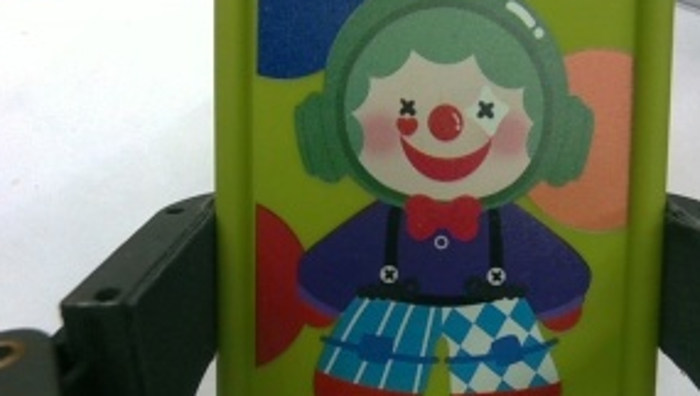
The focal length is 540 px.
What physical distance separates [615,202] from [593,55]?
0.023m

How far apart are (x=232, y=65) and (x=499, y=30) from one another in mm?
41

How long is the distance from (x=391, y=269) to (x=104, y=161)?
185mm

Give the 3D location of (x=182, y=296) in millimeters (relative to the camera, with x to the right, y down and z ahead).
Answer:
(-23, 13, 76)

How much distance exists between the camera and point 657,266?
0.080m

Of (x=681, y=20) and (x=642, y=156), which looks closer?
(x=642, y=156)

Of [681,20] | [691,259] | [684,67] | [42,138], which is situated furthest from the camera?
[681,20]

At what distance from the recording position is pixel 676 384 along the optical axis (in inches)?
6.39

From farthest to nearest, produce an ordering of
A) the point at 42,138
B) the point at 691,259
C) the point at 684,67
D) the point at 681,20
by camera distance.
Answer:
the point at 681,20
the point at 684,67
the point at 42,138
the point at 691,259

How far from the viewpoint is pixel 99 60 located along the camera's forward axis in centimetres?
27.5

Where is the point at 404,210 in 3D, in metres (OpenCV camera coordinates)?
(0.008, 0.002, 0.082)

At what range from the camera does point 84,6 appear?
308 mm

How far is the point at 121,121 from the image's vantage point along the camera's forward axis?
246 mm

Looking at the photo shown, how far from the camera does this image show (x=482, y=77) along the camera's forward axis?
7.8 cm

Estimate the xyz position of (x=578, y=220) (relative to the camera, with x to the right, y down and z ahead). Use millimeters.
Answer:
(35, 3, 79)

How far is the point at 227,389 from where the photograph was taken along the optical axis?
0.087 m

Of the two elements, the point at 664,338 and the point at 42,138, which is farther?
the point at 42,138

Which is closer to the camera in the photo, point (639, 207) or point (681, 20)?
point (639, 207)

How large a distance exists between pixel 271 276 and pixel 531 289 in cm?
4.1

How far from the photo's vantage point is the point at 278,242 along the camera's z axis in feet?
0.277

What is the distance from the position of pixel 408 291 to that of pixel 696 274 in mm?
42

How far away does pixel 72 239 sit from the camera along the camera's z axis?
205 millimetres

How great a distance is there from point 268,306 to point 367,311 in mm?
16
